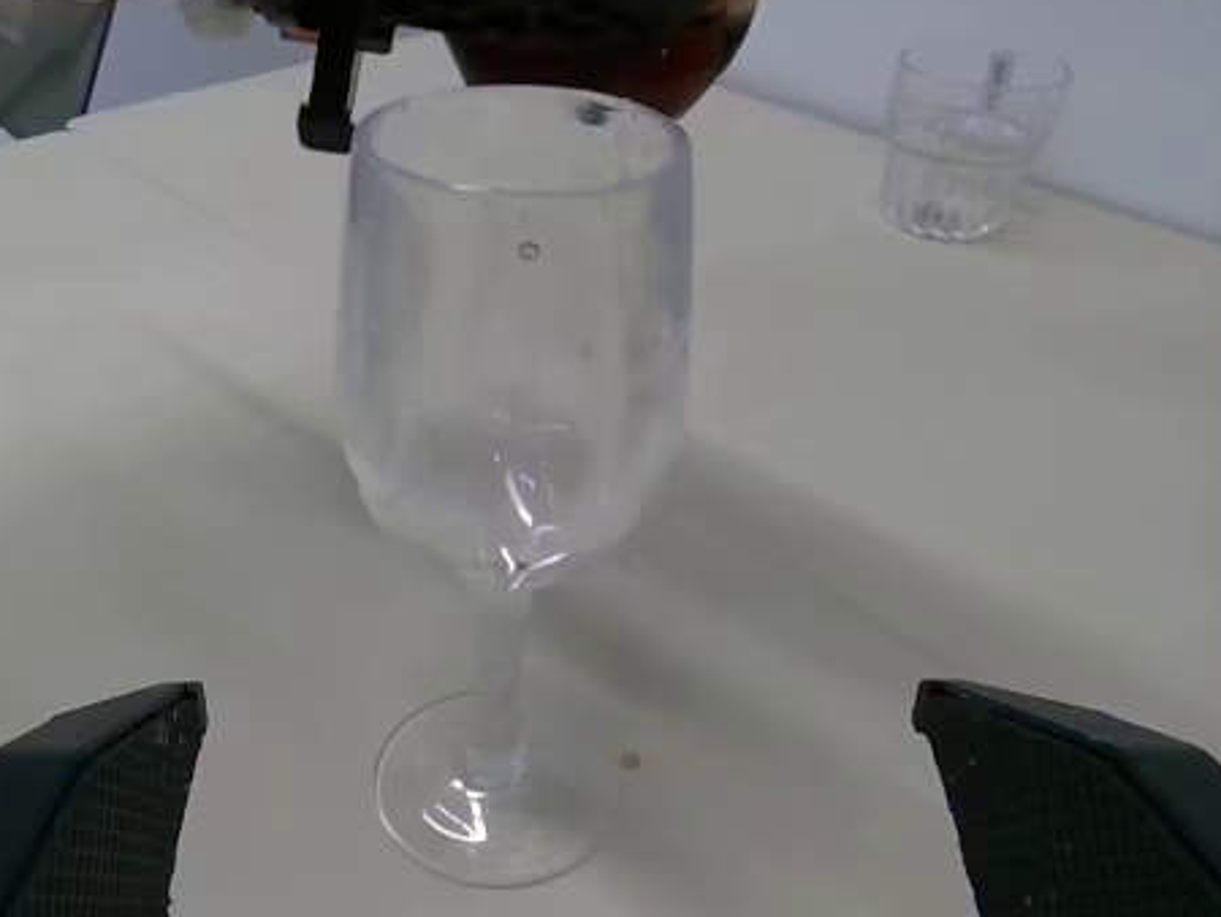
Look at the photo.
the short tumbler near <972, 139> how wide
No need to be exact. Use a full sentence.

Edge to edge, the short tumbler near <972, 139> spans 7 cm.

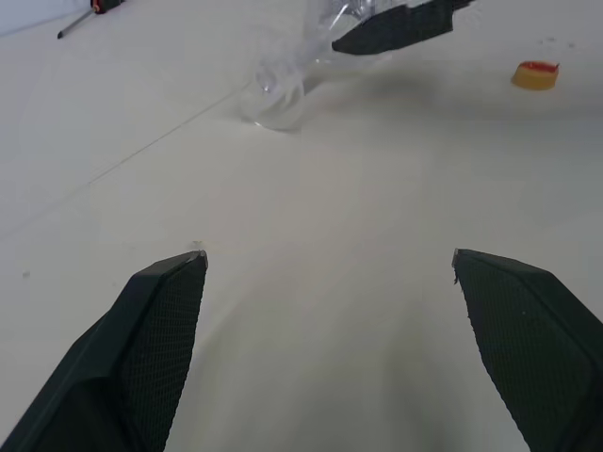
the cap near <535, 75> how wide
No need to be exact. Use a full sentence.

Edge to edge, the cap near <535, 75> spans 2 cm.

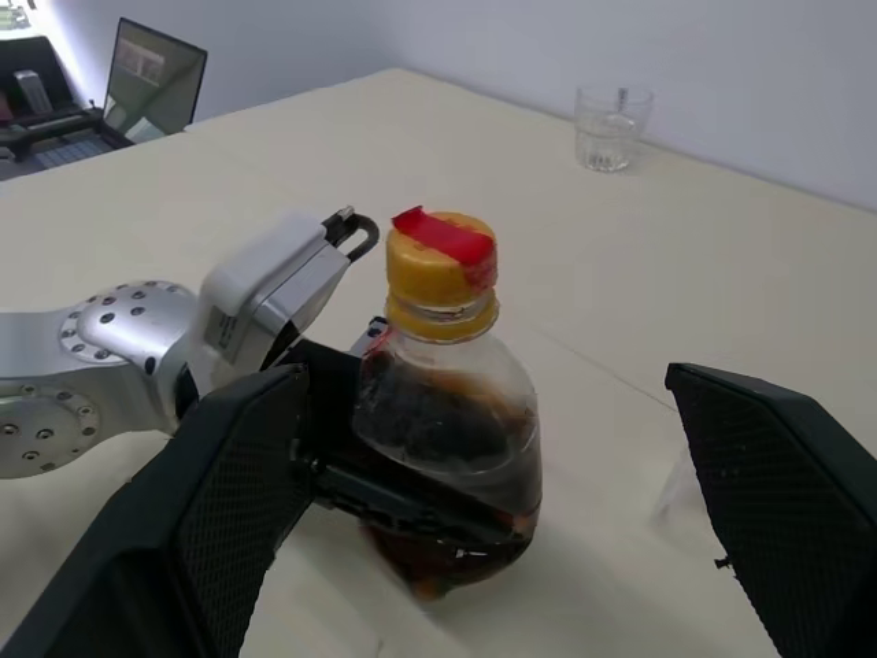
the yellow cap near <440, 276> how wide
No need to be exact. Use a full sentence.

Edge to edge, the yellow cap near <440, 276> spans 3 cm.

